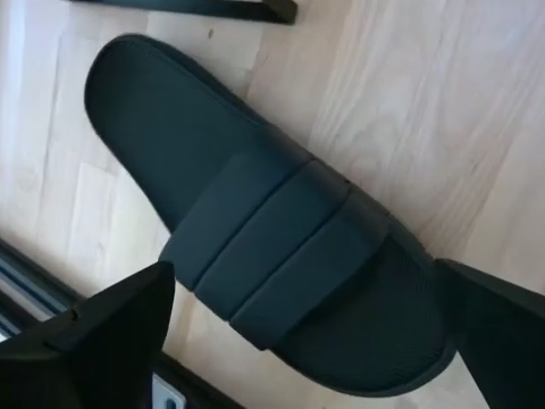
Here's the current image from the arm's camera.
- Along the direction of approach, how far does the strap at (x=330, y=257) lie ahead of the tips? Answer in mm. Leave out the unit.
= 57
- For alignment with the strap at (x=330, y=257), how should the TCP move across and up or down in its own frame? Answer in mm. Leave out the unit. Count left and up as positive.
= (-18, -25)
